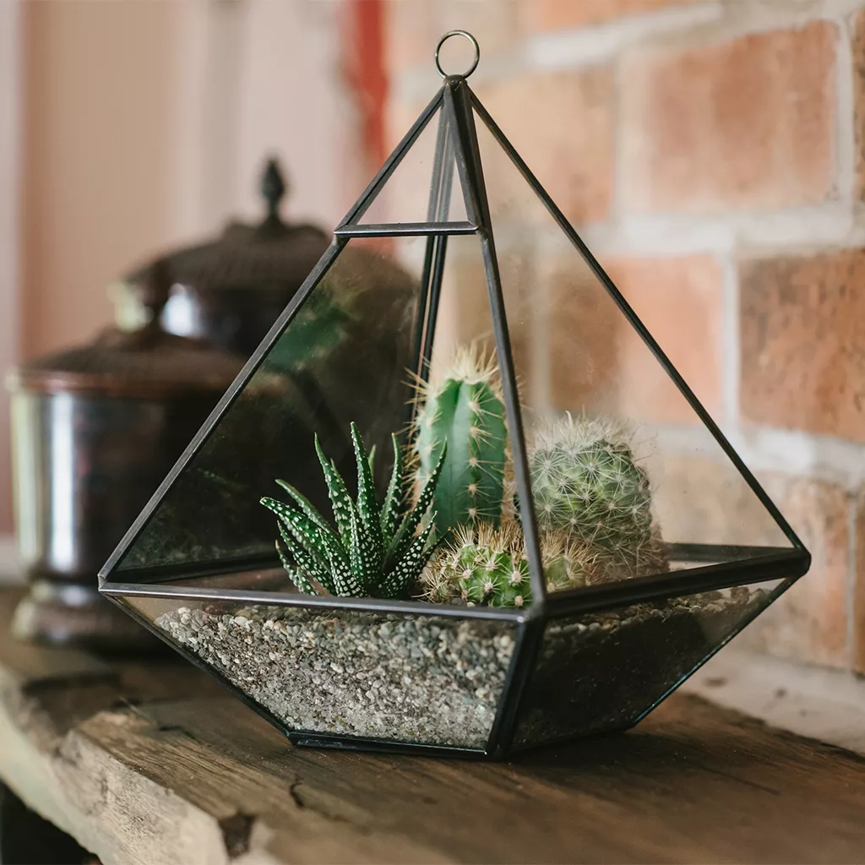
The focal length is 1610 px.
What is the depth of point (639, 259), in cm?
76.4
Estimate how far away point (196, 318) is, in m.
0.858
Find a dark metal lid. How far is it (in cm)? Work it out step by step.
Position in the image: (134, 361)
Edges: (9, 376), (240, 356)
Size in the image = sqrt((240 - 9)^2 + (376 - 356)^2) = 232 px
Real size: about 11.1 cm
Distance = focal length * real size / size in the image = 1610 * 11.1 / 232 = 77.0 cm
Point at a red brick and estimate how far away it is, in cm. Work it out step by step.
Position in the image: (731, 123)
Edges: (622, 153), (835, 95)
Size in the image = sqrt((835 - 622)^2 + (153 - 95)^2) = 221 px
Real size: about 9.8 cm
Distance = focal length * real size / size in the image = 1610 * 9.8 / 221 = 71.4 cm
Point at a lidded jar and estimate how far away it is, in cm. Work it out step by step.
Position in the image: (101, 461)
Edges: (36, 640), (166, 269)
Size in the image = sqrt((166 - 36)^2 + (640 - 269)^2) = 393 px
Real size: about 19.0 cm
Distance = focal length * real size / size in the image = 1610 * 19.0 / 393 = 77.8 cm
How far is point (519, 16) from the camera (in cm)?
81.9
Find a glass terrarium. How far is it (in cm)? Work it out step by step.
Position in the image: (454, 482)
Edges: (323, 742), (552, 119)
Size in the image = sqrt((552 - 323)^2 + (742 - 119)^2) = 664 px
Real size: about 25.3 cm
Distance = focal length * real size / size in the image = 1610 * 25.3 / 664 = 61.3 cm
